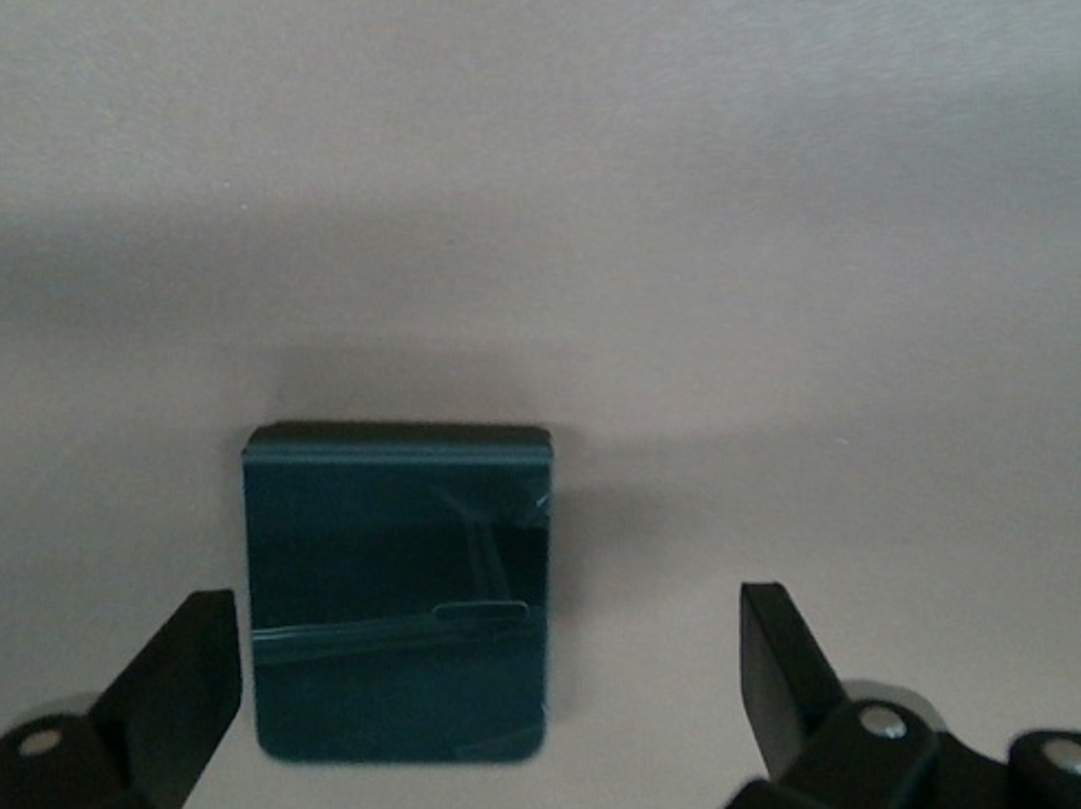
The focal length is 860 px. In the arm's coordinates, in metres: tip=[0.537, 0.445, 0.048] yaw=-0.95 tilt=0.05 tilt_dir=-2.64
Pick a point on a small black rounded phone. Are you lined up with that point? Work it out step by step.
Small black rounded phone: pixel (398, 594)
Spot straight below the gripper: (497, 534)
Offset right in the picture ≈ -0.023 m
Offset up in the picture ≈ -0.014 m
Picture right, in the arm's axes = (cos(yaw), sin(yaw)) = (cos(-0.95), sin(-0.95)) = (0.582, -0.813)
Picture up, in the arm's axes = (-sin(yaw), cos(yaw)) = (0.813, 0.582)
Move = offset right · picture right + offset up · picture up = -0.023 · (0.582, -0.813) + (-0.014) · (0.813, 0.582) = (-0.025, 0.011) m
Goal = tip + move = (0.537, 0.445) + (-0.025, 0.011) = (0.512, 0.456) m
Length of the move = √((-0.025)² + 0.011²) = 0.027 m
Lined up (within 0.02 m)? 0.027 ≥ 0.02, so no
